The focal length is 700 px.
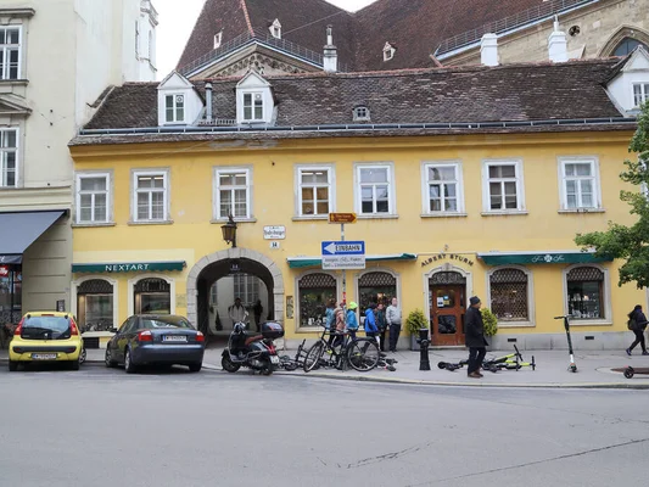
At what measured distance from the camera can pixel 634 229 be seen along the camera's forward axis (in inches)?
620

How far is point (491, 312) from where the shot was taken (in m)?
22.2

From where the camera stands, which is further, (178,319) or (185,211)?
(185,211)

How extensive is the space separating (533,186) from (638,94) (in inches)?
193

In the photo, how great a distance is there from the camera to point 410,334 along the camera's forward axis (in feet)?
71.8

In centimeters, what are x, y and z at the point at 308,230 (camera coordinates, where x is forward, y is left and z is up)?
(2250, 51, 41)

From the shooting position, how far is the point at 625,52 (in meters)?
39.7

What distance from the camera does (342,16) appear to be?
56.5 metres

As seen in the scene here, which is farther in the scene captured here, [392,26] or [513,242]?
[392,26]

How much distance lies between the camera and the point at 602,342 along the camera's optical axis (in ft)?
72.4

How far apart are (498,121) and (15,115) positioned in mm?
15872

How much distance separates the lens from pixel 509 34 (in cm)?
4351

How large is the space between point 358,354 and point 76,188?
11867 millimetres

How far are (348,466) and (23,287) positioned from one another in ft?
61.7

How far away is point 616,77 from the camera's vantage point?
23753 mm

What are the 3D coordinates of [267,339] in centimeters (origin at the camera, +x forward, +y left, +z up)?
(1620, 132, -221)

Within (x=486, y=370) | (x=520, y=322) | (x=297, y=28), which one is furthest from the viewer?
(x=297, y=28)

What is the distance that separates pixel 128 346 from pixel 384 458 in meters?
10.6

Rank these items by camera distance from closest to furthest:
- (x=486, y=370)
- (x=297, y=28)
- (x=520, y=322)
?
(x=486, y=370) < (x=520, y=322) < (x=297, y=28)

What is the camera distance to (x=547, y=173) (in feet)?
74.5

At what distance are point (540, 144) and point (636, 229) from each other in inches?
298

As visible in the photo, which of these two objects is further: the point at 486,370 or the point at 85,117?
the point at 85,117

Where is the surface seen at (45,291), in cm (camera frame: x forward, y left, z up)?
(2259, 900, -155)
